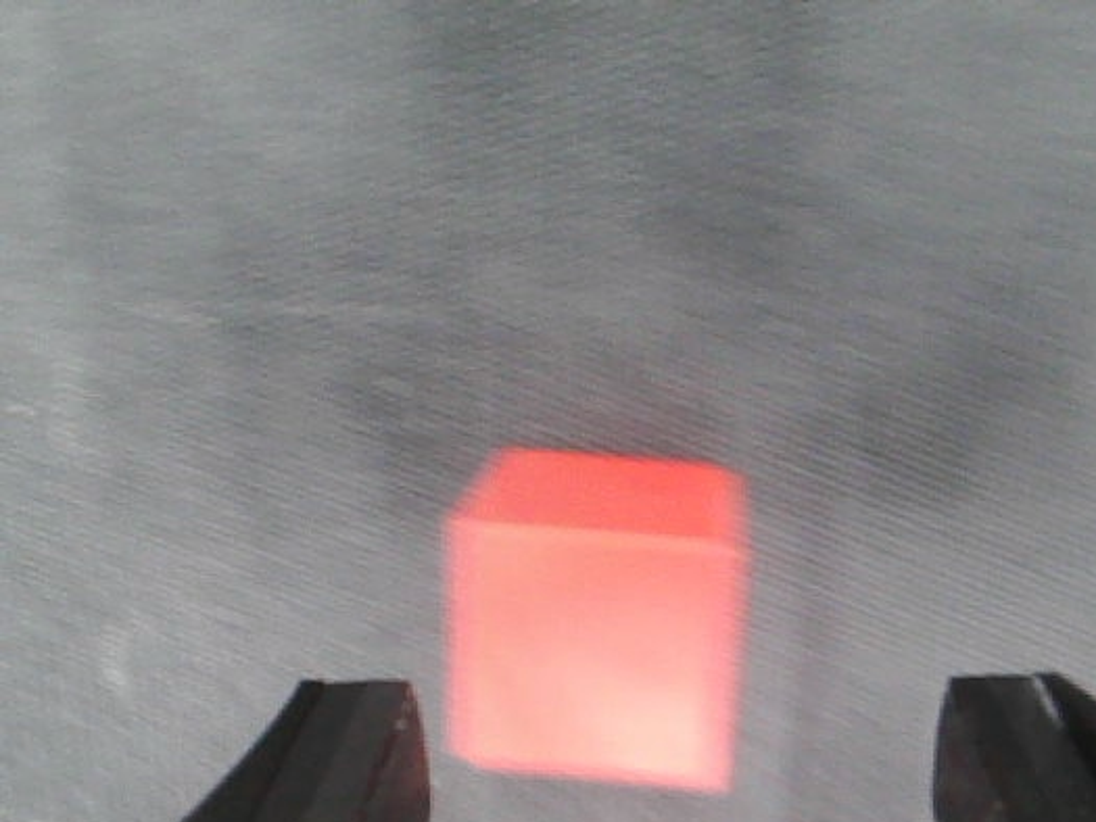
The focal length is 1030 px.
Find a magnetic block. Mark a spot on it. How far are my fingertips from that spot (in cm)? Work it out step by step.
Where the fingertips would meet: pixel (669, 722), depth ≈ 12.0 cm
Magnetic block: pixel (596, 568), depth ≈ 12.9 cm
Forward = object depth − fingertip depth = 12.9 − 12.0 = 0.9 cm
Right of the fingertips ≈ -0.9 cm
Down from the fingertips ≈ -1.7 cm
Straight-line distance = √(forward² + right² + down²) = √(0.9² + (-0.9)² + (-1.7)²) = 2.1 cm
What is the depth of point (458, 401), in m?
0.154
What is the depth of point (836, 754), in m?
0.168
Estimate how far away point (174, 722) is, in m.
0.174
